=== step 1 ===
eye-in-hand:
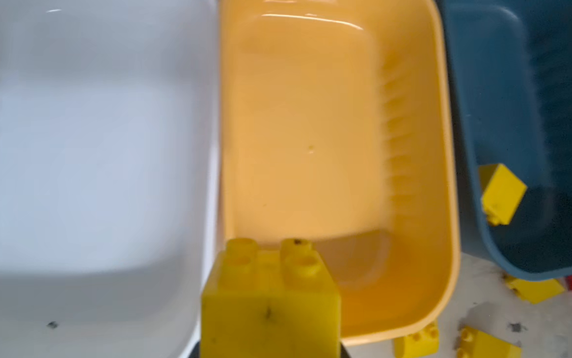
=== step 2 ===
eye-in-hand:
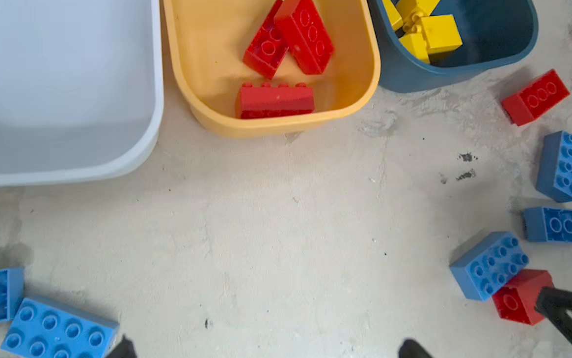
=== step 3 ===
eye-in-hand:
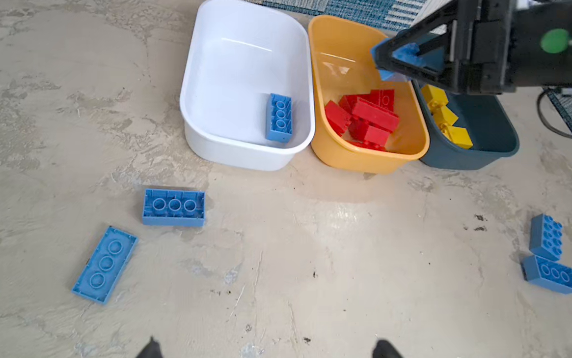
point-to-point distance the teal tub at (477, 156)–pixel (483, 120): 12.4 centimeters.
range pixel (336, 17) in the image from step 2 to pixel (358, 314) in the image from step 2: 25.0 centimeters.
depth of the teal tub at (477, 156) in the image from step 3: 49.3 centimeters.
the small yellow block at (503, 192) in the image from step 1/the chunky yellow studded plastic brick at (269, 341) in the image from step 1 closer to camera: The chunky yellow studded plastic brick.
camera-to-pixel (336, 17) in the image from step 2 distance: 30.5 centimeters.
